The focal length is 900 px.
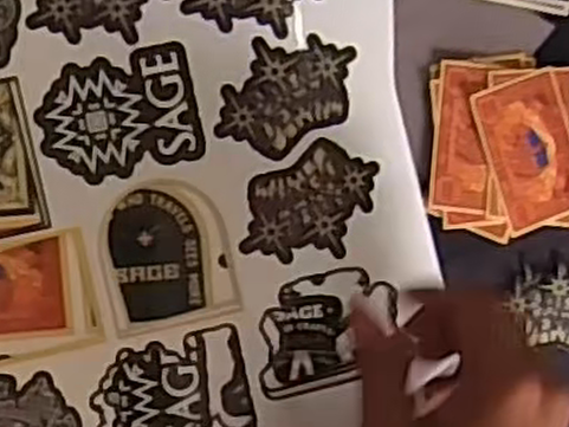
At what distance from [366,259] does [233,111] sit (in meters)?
0.099

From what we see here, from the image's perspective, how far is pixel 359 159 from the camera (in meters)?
0.458

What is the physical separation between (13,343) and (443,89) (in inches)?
10.38

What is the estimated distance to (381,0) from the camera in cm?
47.0

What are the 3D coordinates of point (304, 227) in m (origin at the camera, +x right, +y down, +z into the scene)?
(0.008, 0.008, 0.446)

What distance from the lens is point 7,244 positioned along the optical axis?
0.414 metres

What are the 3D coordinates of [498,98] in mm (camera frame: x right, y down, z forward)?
(112, -60, 510)

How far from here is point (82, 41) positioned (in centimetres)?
42.7

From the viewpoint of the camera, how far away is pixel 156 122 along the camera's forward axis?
434mm

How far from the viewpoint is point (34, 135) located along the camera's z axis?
420mm

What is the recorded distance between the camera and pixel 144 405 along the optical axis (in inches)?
16.77

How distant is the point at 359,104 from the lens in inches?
18.14

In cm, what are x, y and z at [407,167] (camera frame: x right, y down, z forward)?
(5.9, -2.2, 46.6)

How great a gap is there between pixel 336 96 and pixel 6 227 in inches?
6.83

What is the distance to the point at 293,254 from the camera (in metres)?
0.445

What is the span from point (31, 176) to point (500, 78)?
0.258 meters
